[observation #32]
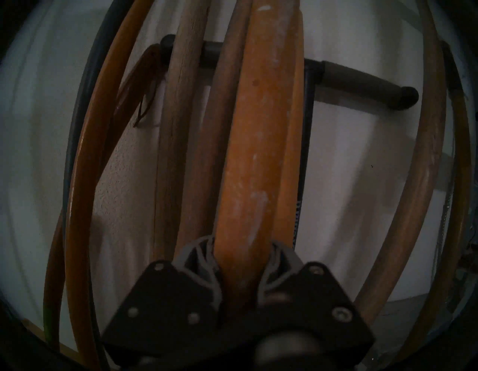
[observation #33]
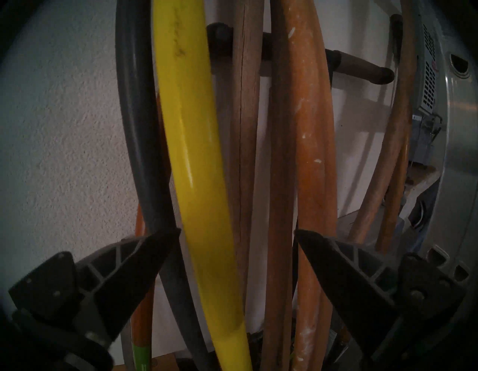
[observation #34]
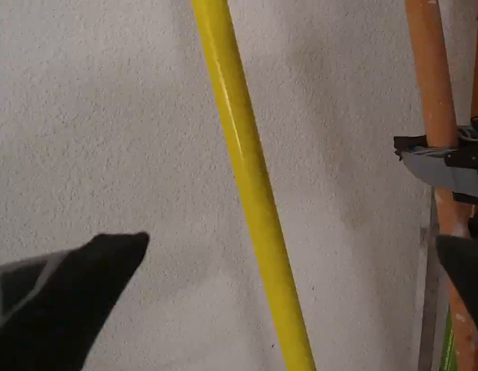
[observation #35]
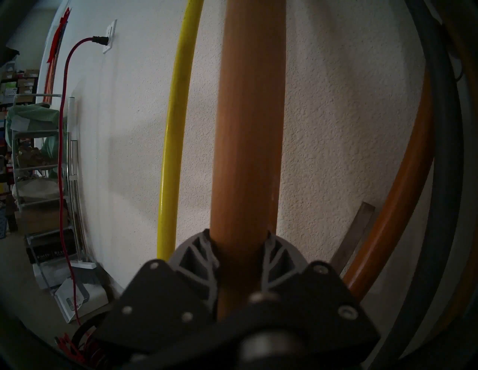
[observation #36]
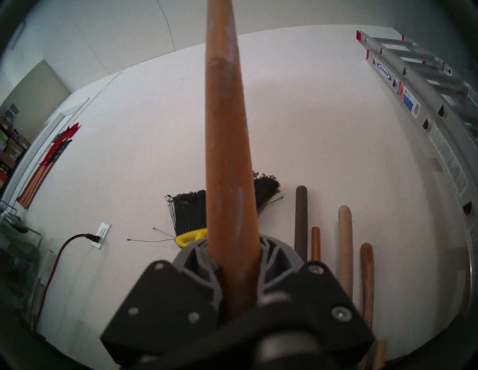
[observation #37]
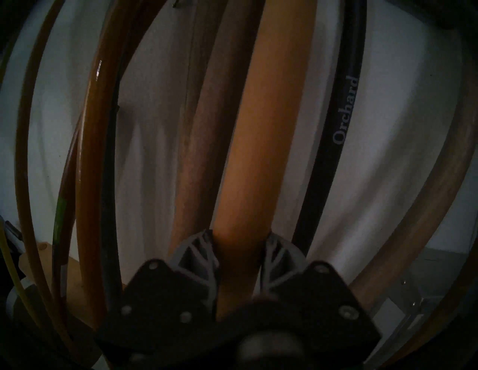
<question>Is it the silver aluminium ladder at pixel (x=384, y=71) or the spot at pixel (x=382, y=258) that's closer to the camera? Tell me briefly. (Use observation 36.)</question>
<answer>The spot at pixel (x=382, y=258) is nearer the lens.</answer>
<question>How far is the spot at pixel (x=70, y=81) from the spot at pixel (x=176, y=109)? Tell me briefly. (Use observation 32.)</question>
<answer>Around 23.3 cm.</answer>
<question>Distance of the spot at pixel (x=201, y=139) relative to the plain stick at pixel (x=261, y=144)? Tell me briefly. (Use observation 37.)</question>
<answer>~5.7 cm</answer>
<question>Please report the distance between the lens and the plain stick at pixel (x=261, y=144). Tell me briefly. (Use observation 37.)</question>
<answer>It's 9.0 cm away.</answer>
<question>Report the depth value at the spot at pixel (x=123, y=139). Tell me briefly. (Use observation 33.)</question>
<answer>Roughly 20.9 cm from the viewpoint.</answer>
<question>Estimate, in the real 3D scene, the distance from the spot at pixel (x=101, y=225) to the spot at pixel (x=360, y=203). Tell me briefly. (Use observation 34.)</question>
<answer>Around 27.3 cm, point to point.</answer>
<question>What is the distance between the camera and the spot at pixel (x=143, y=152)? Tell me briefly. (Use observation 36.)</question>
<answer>Roughly 94.0 cm.</answer>
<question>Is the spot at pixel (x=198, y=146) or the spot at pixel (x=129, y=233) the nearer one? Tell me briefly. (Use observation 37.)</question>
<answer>It looks like the spot at pixel (x=198, y=146) is nearer.</answer>
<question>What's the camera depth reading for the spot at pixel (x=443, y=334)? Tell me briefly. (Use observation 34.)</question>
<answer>50.4 cm.</answer>
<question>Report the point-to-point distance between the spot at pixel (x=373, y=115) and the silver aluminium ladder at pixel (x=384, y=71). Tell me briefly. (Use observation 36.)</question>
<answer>Best guess: 25.8 cm.</answer>
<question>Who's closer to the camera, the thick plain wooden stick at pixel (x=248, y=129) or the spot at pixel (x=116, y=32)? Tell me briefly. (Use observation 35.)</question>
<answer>The thick plain wooden stick at pixel (x=248, y=129), I think.</answer>
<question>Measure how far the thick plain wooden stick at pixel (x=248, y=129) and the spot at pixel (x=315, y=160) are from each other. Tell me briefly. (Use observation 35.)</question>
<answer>Looks like 20.0 cm.</answer>
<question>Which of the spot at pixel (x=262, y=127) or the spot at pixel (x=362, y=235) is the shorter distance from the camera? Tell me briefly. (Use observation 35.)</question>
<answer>The spot at pixel (x=262, y=127) is in front.</answer>
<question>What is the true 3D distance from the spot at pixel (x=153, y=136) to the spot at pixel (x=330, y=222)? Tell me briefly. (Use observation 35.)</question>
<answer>About 41.7 cm apart.</answer>
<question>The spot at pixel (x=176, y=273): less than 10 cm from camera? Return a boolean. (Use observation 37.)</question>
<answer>true</answer>
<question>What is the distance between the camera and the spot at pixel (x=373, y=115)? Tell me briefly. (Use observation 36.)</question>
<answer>That's 67.2 cm.</answer>
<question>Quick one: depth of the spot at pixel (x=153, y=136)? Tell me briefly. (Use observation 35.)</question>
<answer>It's roughly 43.1 cm from the lens.</answer>
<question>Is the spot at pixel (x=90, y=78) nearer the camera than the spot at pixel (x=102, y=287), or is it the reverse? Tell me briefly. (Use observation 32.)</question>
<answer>The closer one is the spot at pixel (x=90, y=78).</answer>
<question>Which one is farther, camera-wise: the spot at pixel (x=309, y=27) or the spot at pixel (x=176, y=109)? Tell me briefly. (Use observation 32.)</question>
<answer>The spot at pixel (x=309, y=27), it's more distant.</answer>
